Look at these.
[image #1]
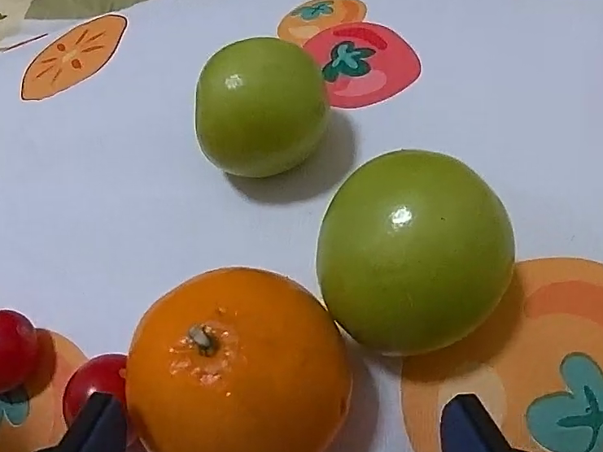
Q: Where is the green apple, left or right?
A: right
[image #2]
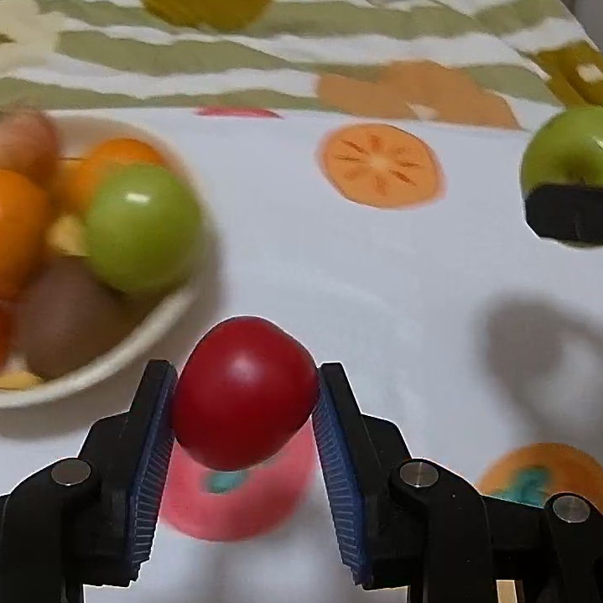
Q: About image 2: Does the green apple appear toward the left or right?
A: left
